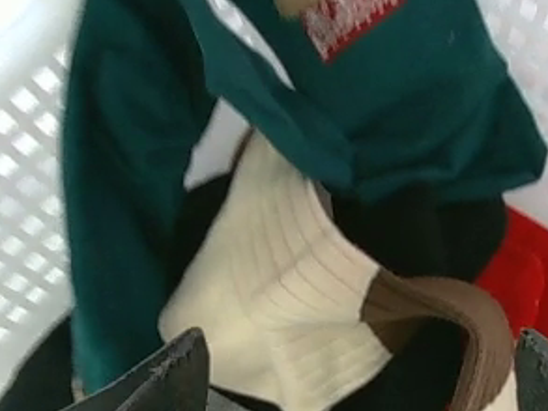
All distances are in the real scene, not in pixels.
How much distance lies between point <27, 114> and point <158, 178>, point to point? 0.049m.
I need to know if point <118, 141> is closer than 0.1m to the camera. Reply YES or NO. NO.
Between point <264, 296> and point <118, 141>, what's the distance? 0.074m.
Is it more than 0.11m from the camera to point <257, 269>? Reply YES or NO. YES.
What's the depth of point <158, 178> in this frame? 0.261m.
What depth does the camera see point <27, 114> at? 0.264m.
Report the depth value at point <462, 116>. 0.263m.
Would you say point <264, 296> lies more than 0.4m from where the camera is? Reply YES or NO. NO.
